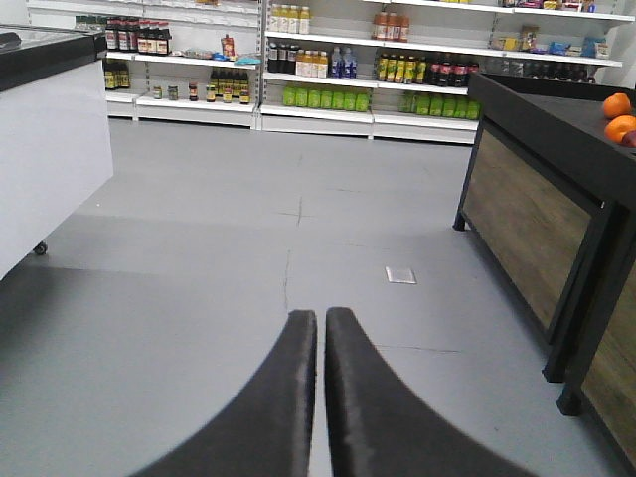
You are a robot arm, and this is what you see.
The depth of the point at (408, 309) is 182 cm.
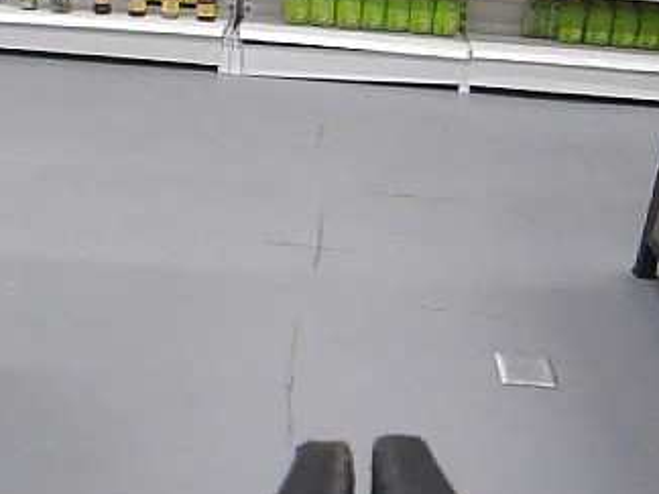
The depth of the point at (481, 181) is 303 cm.
